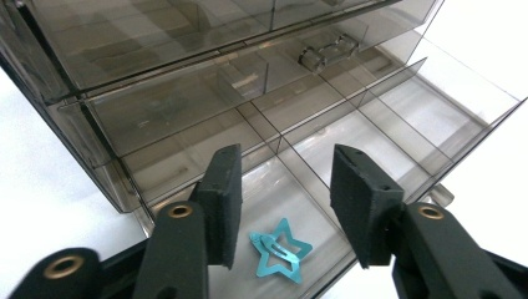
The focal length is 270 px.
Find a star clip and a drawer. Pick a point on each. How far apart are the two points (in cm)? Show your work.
Star clip: at (280, 254), depth ~ 12.1 cm
Drawer: at (385, 125), depth ~ 18.0 cm
Offset across the image ~ 9.8 cm
Depth offset = 18.0 - 12.1 = 5.9 cm
Total distance = sqrt(offset across the image**2 + depth offset**2) = sqrt(9.8**2 + 5.9**2) = 11.4 cm
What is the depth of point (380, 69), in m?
0.215
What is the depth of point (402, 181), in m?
0.155
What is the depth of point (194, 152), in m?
0.150
